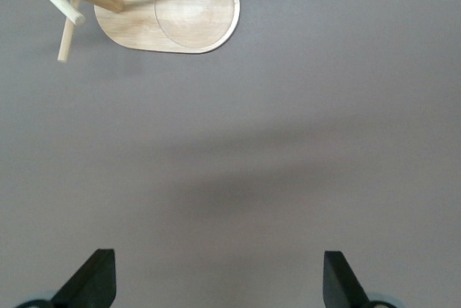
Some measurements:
Q: To point the jaws dead-on at the rack at pixel (167, 6), how much should they move horizontally and vertically in the tool frame (inches)? Format: JSON Count right and down as positive.
A: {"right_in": -4.1, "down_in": -8.0}
Q: After going 6 in forward, am I still short of the rack at pixel (167, 6)? Format: JSON
A: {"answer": true}
